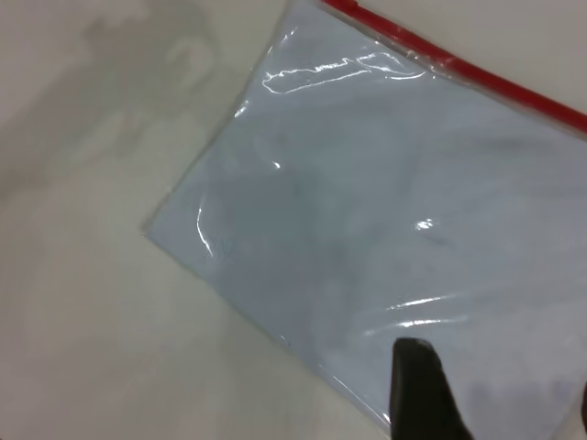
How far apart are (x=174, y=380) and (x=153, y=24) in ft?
1.01

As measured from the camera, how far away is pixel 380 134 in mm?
395

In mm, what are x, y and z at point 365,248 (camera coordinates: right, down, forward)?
(51, 16, 372)

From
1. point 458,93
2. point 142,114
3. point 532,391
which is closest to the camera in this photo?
point 532,391

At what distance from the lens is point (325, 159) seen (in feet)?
1.32

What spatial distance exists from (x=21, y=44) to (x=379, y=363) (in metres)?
0.46

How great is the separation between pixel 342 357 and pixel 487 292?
0.10 metres

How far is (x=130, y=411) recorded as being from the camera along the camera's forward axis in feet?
1.28

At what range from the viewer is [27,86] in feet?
1.73

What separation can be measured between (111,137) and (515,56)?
0.32 meters

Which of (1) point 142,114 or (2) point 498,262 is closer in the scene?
(2) point 498,262

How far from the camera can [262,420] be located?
1.179 ft

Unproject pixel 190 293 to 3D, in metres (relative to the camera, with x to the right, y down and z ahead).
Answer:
(-0.071, 0.050, 0.404)

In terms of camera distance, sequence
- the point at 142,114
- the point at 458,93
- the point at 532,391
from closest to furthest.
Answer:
the point at 532,391
the point at 458,93
the point at 142,114

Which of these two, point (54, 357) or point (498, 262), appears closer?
point (498, 262)

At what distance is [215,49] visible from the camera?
0.47 meters

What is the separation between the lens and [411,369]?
4.21 inches

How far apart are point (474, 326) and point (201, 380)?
0.18m

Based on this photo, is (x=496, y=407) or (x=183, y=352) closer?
(x=496, y=407)

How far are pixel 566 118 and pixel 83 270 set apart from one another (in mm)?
364

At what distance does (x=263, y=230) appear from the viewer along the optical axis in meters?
0.40

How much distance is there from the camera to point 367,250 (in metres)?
0.37

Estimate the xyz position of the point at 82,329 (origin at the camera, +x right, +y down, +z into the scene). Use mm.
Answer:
(-156, 79, 425)
